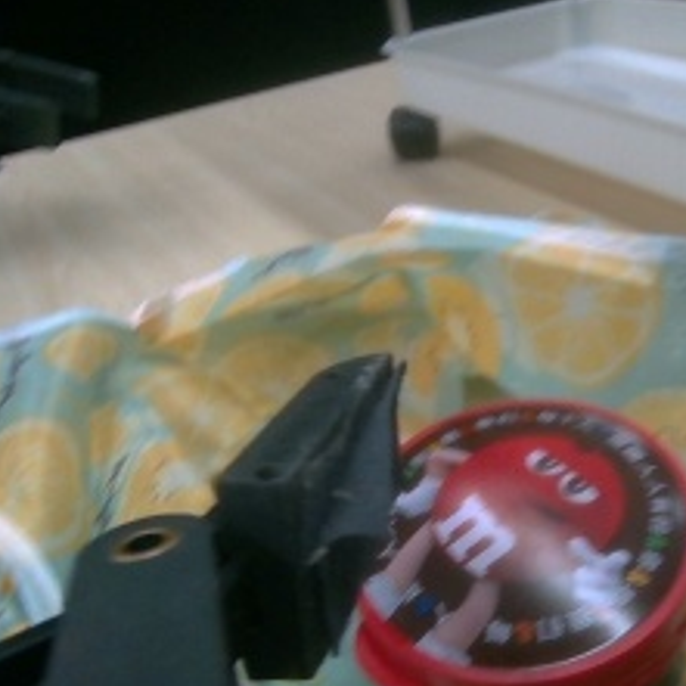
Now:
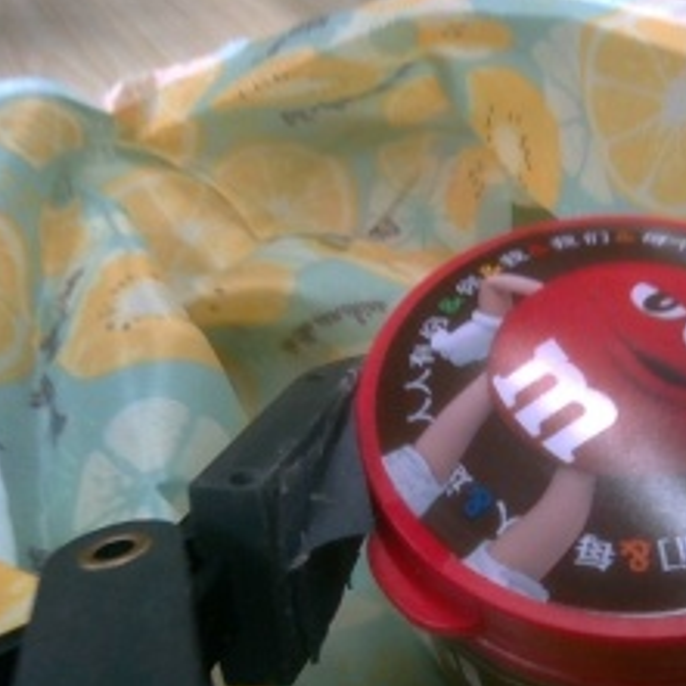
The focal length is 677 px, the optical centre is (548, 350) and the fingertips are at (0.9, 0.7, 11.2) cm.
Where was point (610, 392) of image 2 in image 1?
[511, 527]
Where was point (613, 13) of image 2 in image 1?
[522, 243]
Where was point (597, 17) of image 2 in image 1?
[511, 246]
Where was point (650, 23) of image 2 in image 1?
[549, 248]
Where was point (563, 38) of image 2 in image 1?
[489, 261]
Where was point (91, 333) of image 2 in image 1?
[138, 505]
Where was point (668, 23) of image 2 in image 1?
[562, 247]
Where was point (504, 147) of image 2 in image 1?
[455, 330]
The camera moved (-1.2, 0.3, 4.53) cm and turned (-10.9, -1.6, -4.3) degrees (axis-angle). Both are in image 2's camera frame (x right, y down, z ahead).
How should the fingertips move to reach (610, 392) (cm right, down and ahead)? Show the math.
Same point in image 1: (511, 527)
Lens distortion: small
With the camera's turn undone = (511, 527) rotated by (10.9, 1.6, 4.3) degrees = (523, 392)
Shift in x = 523 − 610 = -87 px
Pixels from centre = 523 − 548 = -25 px
Depth = (focal length × move right − pixels from centre × move ahead) / shift = (677 × (-1.2) − (-25) × 4.53) / (-87) = (-812.4 − (-113.25)) / (-87) = -699.15 / (-87) = 8.0 cm
Right of the camera = (x − centre x) × depth / focal length = (610 − 548) × 8.0 / 677 = 0.7 cm
Down from the camera = (y − centre y) × depth / focal length = (392 − 350) × 8.0 / 677 = 0.5 cm
From the fingertips = (right, down, depth) − fingertips = (0.7, 0.5, 8.0) − (0.9, 0.7, 11.2) = (-0.2, -0.2, -3.2) cm
Would the fingertips close on that exact spot? maybe
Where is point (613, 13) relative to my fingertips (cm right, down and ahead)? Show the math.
Same point in image 1: (522, 243)
Lens distortion: small
With the camera's turn undone = (522, 243) rotated by (10.9, 1.6, 4.3) degrees = (554, 104)
Shift in y = 104 − 13 = 91 px
Pixels from centre = 104 − 350 = -246 px
Depth = (focal length × move down − pixels from centre × move ahead) / shift = (677 × 0.3 − (-246) × 4.53) / 91 = (203.1 − (-1114.38)) / 91 = 1317.48 / 91 = 14.5 cm
Right of the camera = (x − centre x) × depth / focal length = (613 − 548) × 14.5 / 677 = 1.4 cm
Down from the camera = (y − centre y) × depth / focal length = (13 − 350) × 14.5 / 677 = -7.2 cm
From the fingertips = (right, down, depth) − fingertips = (1.4, -7.2, 14.5) − (0.9, 0.7, 11.2) = (0.5, -7.9, 3.3) cm
Would the fingertips close on that exact spot? no
